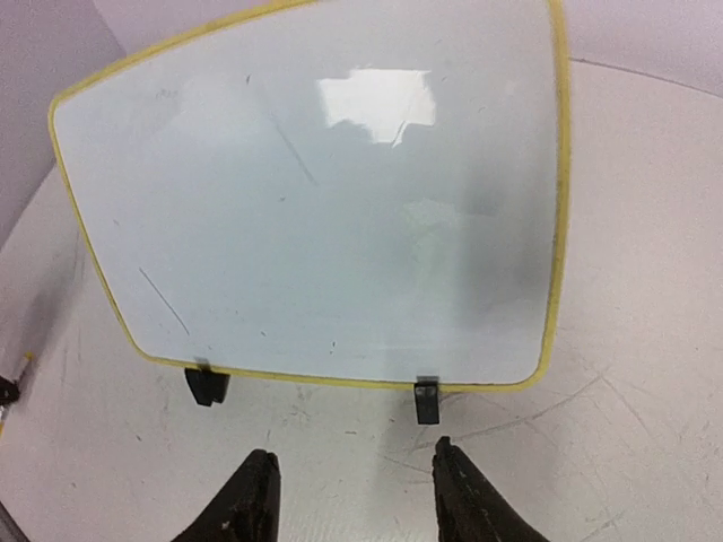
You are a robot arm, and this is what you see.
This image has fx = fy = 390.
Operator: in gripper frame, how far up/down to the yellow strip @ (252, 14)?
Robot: Shift 12.7 centimetres up.
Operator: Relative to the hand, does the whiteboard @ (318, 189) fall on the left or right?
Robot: Confirmed: left.
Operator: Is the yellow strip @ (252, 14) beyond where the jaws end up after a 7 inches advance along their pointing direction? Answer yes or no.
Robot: No
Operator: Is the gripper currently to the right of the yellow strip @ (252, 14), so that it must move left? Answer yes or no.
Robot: Yes
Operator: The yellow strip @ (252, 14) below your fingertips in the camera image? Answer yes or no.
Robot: No.
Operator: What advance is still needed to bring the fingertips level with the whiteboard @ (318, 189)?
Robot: The whiteboard @ (318, 189) is 12.2 centimetres ahead.
